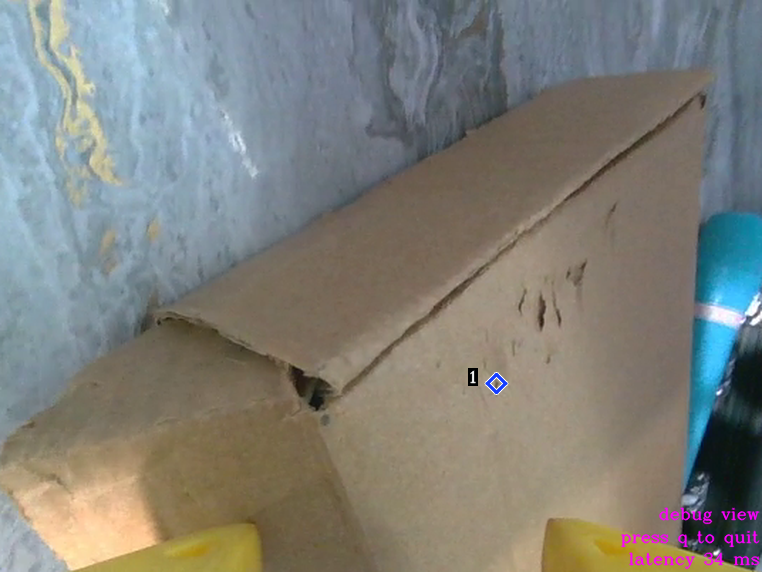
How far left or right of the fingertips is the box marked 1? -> Right by 1.9 centimeters.
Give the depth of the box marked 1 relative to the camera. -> 10.5 centimeters.
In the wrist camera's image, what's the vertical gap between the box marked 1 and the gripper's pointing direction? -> Up by 1.9 centimeters.
